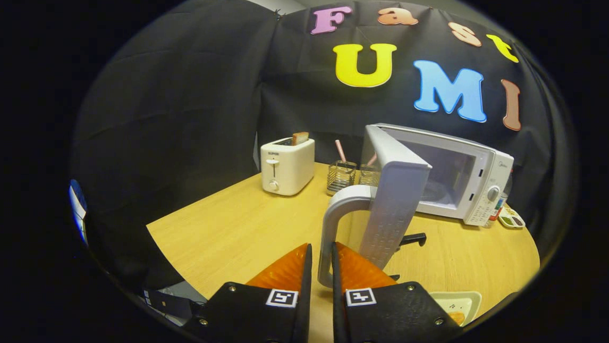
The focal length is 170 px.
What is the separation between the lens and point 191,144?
2.157 feet

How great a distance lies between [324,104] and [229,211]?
0.67 meters

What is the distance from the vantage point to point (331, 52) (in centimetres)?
67.1

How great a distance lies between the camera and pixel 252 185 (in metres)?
0.57

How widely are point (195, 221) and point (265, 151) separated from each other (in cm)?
28.1

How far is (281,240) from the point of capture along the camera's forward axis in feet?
1.07

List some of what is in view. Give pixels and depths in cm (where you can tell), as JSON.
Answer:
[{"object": "pale plate", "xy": [464, 305]}, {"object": "white toaster", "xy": [287, 165], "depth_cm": 45.8}, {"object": "wooden table", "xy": [233, 228], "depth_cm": 35.7}, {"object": "white microwave", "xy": [470, 183], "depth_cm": 27.7}, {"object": "small dish", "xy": [511, 218]}]

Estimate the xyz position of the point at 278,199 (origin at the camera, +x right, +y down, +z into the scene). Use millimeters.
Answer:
(-74, 89, 486)

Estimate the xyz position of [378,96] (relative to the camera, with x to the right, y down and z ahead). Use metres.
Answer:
(0.311, -0.382, 0.648)

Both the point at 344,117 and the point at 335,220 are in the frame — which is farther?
the point at 344,117

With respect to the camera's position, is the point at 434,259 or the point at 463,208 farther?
the point at 463,208

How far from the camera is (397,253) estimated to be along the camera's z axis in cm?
25.7

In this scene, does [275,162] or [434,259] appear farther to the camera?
[275,162]

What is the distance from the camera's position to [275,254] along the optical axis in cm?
28.6

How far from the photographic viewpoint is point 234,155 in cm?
86.9

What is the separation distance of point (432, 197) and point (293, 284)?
0.47 meters

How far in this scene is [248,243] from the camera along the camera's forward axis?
1.018ft

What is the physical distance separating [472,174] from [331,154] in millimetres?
630
